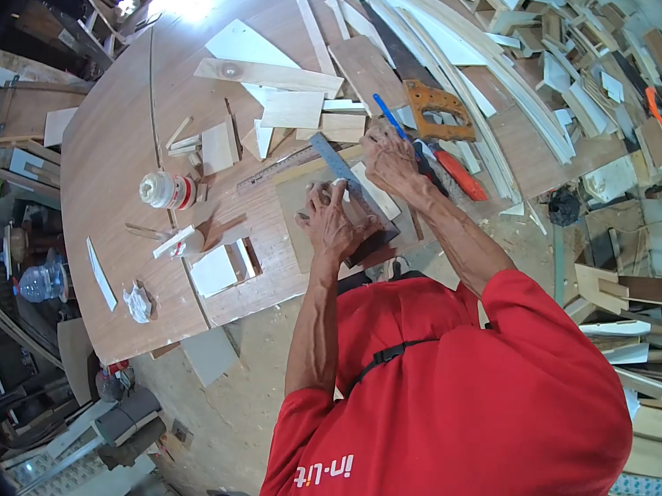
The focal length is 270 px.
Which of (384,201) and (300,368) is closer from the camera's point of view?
(300,368)

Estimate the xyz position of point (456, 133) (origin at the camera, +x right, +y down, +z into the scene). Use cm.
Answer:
(22.4, -21.0, 42.2)

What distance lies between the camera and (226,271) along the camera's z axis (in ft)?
1.743

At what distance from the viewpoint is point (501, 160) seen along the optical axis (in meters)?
0.438

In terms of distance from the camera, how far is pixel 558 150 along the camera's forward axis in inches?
16.01

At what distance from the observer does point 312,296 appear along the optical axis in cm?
40.1

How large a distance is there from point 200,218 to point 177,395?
5.719 feet

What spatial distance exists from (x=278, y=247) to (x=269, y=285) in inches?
3.29

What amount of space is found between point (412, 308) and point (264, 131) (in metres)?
0.468

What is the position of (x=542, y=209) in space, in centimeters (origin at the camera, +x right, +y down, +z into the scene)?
(110.6, -21.2, 109.8)

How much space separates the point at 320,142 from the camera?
0.509 meters

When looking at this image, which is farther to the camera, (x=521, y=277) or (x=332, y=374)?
(x=332, y=374)

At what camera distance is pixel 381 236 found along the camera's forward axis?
19.39 inches

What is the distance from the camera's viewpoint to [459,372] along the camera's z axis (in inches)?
8.84

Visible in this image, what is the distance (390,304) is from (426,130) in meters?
0.325

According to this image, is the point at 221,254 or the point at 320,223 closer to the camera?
the point at 320,223

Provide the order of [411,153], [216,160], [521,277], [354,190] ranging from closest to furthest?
[521,277], [411,153], [354,190], [216,160]

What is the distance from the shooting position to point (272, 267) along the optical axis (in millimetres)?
565

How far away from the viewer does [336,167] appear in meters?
0.504

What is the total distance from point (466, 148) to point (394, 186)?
198 millimetres

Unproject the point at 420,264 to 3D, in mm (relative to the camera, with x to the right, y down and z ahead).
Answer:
(431, 79, 1257)

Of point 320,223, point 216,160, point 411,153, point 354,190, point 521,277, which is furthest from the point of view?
point 216,160

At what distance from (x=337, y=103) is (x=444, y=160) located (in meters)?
0.240
